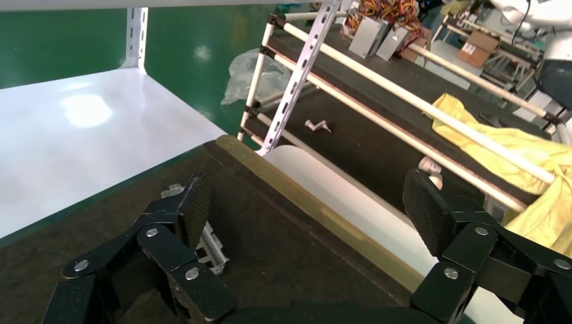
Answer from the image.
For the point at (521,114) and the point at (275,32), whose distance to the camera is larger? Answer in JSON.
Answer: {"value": "point at (521,114)"}
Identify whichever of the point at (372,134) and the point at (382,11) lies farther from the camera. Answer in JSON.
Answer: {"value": "point at (372,134)"}
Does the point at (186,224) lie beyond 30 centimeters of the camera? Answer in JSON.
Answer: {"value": false}
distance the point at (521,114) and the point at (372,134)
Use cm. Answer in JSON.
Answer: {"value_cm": 69}
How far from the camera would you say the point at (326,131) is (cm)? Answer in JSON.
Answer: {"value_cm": 138}
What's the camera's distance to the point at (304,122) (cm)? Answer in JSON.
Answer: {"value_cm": 137}
